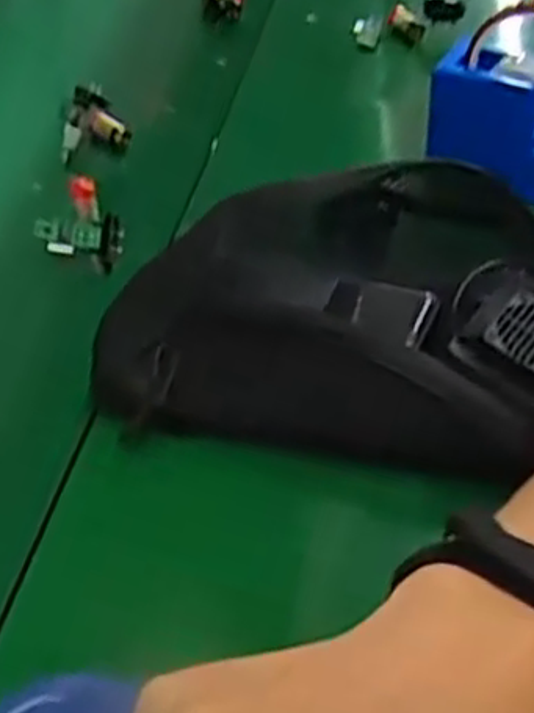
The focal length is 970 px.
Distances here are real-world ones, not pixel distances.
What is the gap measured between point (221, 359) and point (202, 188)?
0.43 metres

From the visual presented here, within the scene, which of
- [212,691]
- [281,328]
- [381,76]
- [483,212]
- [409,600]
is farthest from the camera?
[381,76]

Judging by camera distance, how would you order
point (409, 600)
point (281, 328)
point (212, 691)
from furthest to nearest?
1. point (281, 328)
2. point (409, 600)
3. point (212, 691)

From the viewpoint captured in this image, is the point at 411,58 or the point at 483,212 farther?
the point at 411,58

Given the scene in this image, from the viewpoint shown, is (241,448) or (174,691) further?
(241,448)

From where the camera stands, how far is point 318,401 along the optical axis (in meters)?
0.49

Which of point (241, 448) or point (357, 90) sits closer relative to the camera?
point (241, 448)

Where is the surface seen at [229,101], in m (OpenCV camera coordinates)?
(-0.029, -0.208, 0.853)

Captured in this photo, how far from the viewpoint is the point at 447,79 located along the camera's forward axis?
0.66m

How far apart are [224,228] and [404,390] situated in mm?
164

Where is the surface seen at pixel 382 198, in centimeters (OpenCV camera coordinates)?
(6.9, -9.0, 58.5)

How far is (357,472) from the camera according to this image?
505 mm

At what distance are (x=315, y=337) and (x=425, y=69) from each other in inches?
17.07

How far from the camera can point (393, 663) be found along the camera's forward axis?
0.21 metres

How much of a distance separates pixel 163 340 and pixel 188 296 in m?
0.03

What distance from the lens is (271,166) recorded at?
89.0 centimetres

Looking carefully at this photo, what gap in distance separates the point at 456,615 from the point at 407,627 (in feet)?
0.05

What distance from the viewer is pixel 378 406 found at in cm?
48.1

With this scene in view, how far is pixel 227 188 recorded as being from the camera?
2.976ft

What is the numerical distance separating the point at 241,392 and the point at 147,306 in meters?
0.07

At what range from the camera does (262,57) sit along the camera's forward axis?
821mm

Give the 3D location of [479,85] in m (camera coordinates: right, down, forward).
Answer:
(0.138, -0.170, 0.645)

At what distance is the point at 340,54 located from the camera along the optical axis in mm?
833
